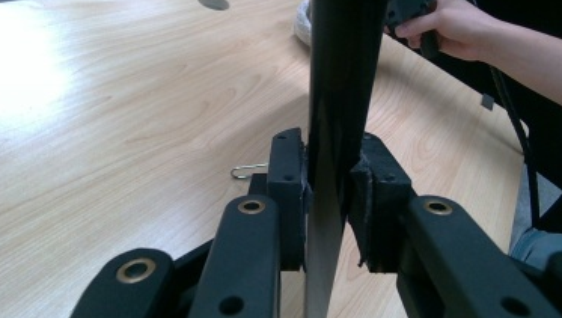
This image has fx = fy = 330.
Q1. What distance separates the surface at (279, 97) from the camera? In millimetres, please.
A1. It's roughly 401 mm from the lens.

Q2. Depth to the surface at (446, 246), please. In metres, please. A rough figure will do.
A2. The surface at (446, 246) sits about 0.06 m away.

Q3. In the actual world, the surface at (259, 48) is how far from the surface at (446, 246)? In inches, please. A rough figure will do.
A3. Around 17 in, point to point.

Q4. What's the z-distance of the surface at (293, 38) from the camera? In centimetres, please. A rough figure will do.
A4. Estimated at 50 cm.

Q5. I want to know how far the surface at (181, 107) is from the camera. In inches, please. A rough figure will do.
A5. 14 in from the camera.

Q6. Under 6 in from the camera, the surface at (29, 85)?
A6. No.

